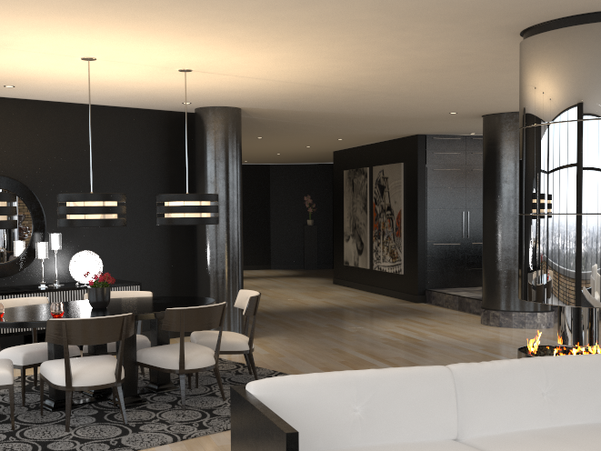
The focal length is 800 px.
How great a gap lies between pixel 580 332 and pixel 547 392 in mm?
1651

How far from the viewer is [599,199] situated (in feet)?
16.8

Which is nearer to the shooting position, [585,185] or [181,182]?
[585,185]

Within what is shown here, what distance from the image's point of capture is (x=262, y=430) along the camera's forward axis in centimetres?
307

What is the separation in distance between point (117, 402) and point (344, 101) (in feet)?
14.5

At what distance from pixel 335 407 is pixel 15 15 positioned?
3.13 m

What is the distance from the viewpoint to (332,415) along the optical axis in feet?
11.4

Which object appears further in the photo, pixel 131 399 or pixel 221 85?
pixel 221 85

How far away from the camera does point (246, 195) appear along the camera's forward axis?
67.7ft

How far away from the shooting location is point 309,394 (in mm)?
3454

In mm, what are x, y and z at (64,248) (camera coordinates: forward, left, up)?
(8688, 2591, -255)

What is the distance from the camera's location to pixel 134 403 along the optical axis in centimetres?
616

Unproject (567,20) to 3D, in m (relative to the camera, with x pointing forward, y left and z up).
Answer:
(5.23, -1.69, 1.30)

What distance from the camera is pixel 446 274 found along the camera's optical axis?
13.3m

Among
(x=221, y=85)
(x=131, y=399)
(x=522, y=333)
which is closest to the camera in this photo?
(x=131, y=399)

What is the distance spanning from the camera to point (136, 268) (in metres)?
9.28

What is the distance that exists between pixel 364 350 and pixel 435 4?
472cm

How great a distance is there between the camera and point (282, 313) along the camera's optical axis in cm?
1193

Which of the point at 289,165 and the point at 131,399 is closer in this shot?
the point at 131,399

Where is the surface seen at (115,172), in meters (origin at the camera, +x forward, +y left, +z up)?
(9.11, 2.11, 0.61)

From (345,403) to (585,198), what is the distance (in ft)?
8.12

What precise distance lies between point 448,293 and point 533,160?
7.27m

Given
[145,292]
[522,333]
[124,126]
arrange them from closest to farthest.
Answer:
[145,292] → [124,126] → [522,333]
